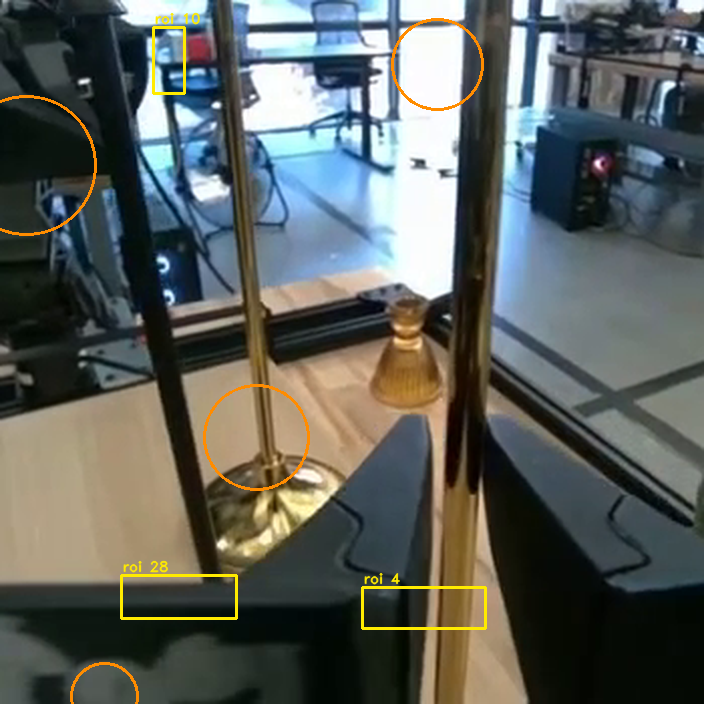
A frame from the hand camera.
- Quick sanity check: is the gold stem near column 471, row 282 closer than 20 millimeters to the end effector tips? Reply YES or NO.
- NO
